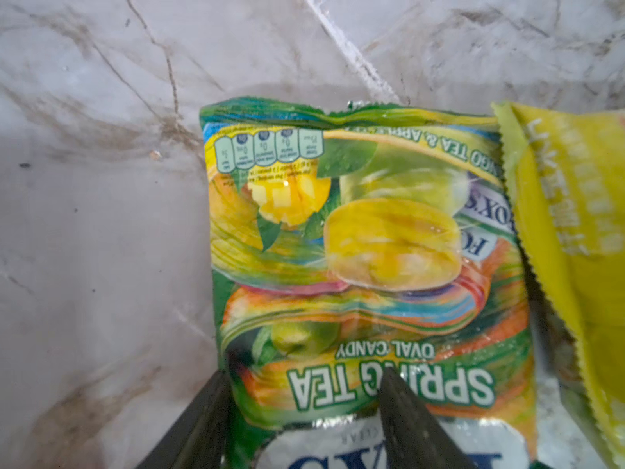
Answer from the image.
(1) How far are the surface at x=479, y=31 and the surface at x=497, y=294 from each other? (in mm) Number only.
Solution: 131
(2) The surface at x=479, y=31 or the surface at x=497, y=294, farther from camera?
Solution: surface at x=479, y=31
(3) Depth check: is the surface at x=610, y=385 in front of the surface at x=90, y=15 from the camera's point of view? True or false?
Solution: true
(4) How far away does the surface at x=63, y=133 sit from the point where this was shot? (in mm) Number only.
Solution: 119
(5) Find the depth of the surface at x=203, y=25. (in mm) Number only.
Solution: 130
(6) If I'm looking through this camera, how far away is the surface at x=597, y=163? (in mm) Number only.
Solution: 87
